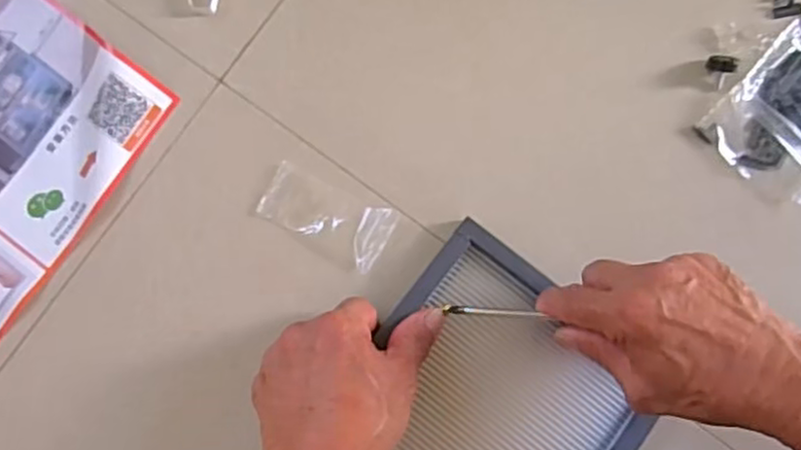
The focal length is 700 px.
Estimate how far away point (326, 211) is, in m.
0.455
